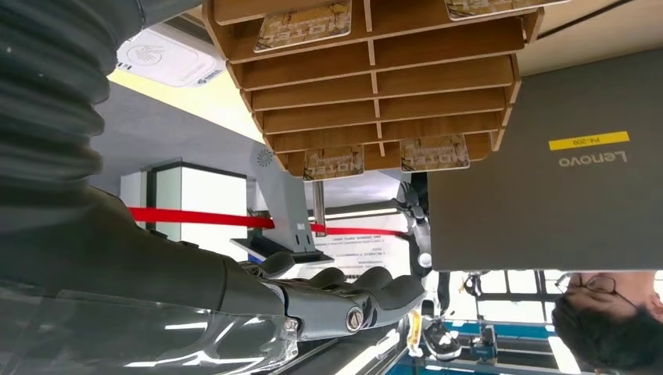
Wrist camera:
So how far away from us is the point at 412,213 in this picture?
about 208 cm

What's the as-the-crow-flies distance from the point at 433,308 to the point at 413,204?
about 63 cm

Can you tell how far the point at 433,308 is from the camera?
about 196 cm

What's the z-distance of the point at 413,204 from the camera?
about 210 cm

